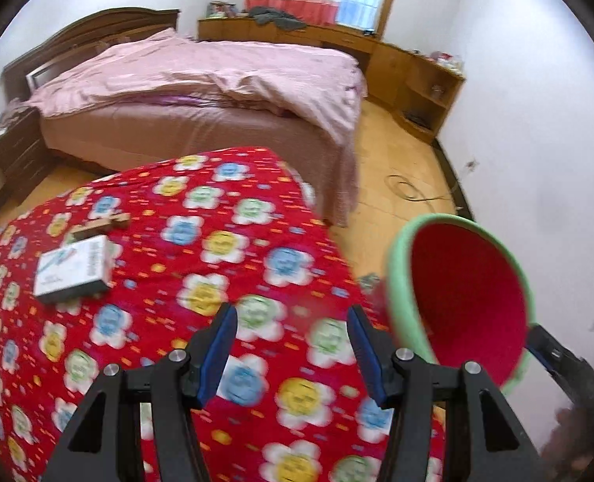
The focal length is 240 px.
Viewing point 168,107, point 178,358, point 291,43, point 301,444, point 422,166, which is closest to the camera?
point 178,358

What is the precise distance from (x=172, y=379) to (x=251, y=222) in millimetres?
180

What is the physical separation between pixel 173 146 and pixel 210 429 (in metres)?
0.842

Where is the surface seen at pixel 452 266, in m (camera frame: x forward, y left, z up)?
(0.314, -0.238, -0.038)

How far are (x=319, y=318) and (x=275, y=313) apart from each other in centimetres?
3.3

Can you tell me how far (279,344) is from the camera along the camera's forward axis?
0.162 meters

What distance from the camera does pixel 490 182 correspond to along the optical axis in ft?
3.314

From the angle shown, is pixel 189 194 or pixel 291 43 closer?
pixel 189 194

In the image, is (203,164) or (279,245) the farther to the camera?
(203,164)

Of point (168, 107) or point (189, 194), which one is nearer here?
point (189, 194)

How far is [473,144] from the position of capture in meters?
1.239

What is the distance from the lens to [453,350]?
0.323m

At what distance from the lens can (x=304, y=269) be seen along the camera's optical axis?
202mm

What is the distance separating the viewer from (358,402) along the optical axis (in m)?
0.140

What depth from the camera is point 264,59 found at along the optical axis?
99.3cm

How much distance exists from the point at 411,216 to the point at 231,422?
128.3 cm

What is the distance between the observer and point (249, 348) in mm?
156

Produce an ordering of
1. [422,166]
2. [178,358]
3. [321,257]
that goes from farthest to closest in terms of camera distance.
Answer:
[422,166]
[321,257]
[178,358]

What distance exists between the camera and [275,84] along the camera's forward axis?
0.568 m

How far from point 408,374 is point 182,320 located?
0.511 feet

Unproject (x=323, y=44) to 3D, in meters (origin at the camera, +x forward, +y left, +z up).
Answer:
(2.081, -0.304, 2.256)

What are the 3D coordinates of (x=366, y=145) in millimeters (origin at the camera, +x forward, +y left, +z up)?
(1619, -506, 696)

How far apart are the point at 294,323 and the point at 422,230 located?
0.617 feet
